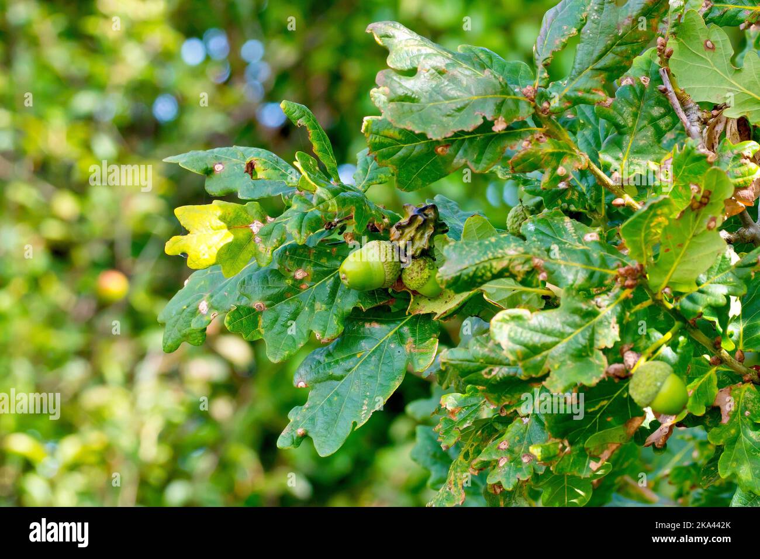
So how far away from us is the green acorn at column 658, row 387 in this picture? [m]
Somewhere near 0.393 m.

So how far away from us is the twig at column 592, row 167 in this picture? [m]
Somewhere near 0.451 m.

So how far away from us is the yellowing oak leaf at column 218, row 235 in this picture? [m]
Somewhere near 0.475 m.

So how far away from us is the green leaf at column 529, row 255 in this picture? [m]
Somewhere near 0.420 m.

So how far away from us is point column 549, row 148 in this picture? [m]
Somewhere near 0.446 m.

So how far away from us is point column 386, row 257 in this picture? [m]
Somewhere near 0.457 m.

